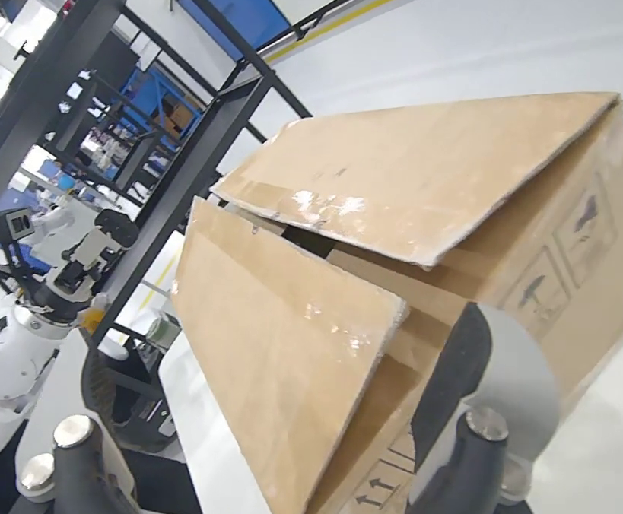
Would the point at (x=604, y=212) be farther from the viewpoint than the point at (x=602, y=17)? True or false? false
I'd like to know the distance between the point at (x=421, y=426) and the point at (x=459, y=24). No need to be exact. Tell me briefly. Approximately 8 ft.
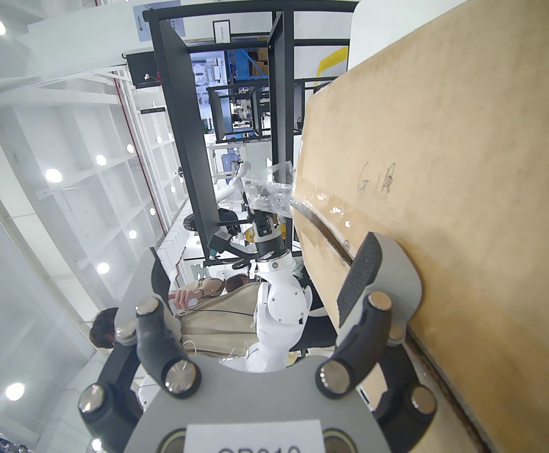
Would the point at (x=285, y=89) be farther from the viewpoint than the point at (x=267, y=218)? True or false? true
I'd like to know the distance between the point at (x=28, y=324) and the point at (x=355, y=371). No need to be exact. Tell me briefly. Approximately 13 ft.
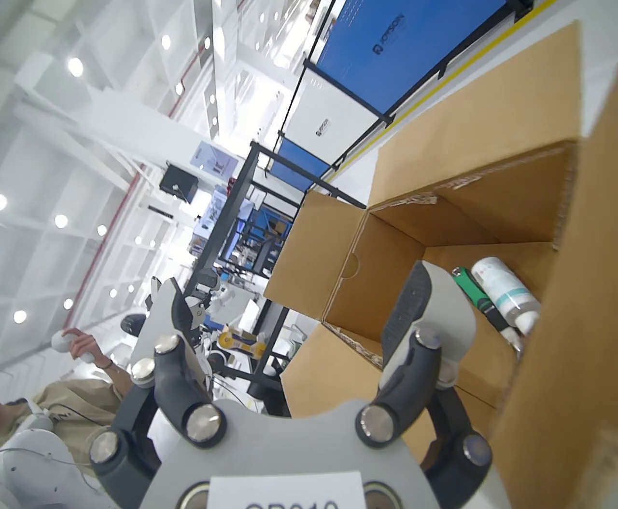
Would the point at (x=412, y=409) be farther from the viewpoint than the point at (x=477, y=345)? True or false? false
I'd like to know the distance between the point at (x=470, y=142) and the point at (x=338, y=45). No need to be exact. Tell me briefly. Approximately 9 ft.
